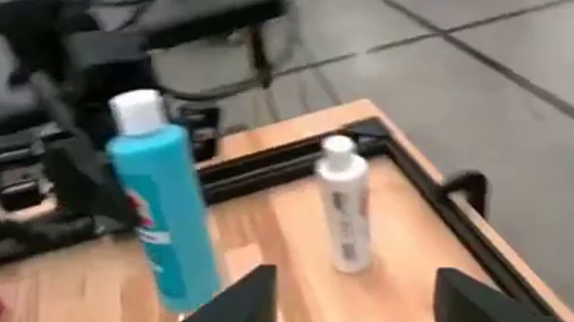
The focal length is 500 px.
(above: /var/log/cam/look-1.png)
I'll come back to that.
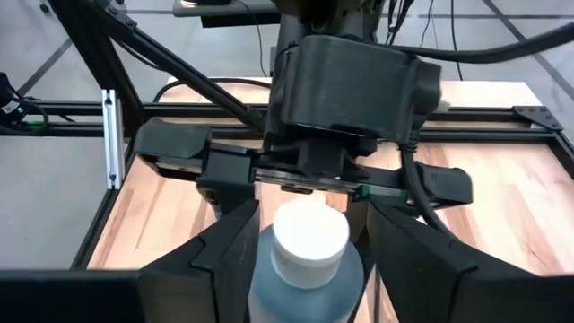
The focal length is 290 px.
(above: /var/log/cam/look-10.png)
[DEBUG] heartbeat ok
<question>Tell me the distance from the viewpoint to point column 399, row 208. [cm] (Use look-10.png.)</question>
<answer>About 16.0cm.</answer>
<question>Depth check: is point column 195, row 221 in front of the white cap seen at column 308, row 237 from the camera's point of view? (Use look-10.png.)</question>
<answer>Nope.</answer>
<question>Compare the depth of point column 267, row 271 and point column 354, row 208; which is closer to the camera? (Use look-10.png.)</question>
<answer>Point column 267, row 271.</answer>
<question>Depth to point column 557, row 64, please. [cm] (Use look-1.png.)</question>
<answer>About 273.3cm.</answer>
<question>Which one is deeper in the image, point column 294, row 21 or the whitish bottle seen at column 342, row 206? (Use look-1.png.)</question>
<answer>Point column 294, row 21.</answer>
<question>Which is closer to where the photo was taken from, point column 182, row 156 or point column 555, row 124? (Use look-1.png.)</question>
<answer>Point column 182, row 156.</answer>
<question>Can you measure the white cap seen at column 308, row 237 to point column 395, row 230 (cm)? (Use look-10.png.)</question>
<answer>About 3.0cm.</answer>
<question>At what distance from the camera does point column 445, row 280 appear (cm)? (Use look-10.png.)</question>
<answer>About 6.2cm.</answer>
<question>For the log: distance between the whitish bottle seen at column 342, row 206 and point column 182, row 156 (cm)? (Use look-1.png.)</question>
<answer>About 21.8cm.</answer>
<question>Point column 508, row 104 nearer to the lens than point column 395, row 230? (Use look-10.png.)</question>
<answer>Nope.</answer>
